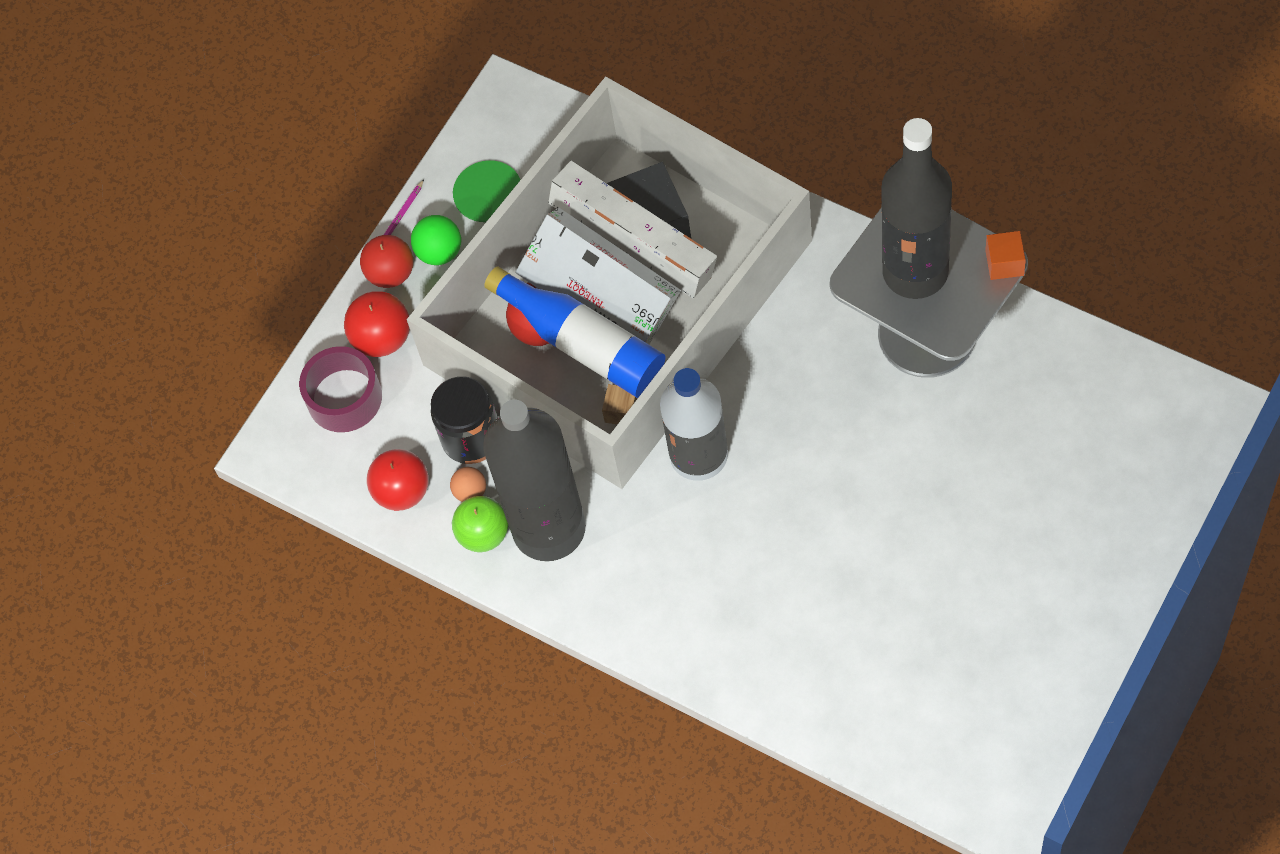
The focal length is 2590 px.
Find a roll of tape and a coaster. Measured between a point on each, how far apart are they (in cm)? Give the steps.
Roll of tape: at (332, 365), depth ≈ 314.6 cm
Coaster: at (483, 189), depth ≈ 325.1 cm
Offset in the image plane ≈ 28.5 cm
Depth offset = 325.1 − 314.6 = 10.5 cm
Distance = √(offset in the image plane² + depth offset²) = √(28.5² + 10.5²) = 30.4 cm
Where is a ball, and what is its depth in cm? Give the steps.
Pixel: (436, 240)
Edge pixels: (411, 240), (460, 240)
Size in the image = 460 − 411 = 49 px
Real size ≈ 6.0 cm
Depth = focal length × real size / size in the image = 2590 × 6.0 / 49 = 317.1 cm
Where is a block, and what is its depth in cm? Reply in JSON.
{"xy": [616, 404], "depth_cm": 306.8}
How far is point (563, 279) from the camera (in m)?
3.069
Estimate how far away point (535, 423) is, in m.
2.797
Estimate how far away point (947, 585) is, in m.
2.974
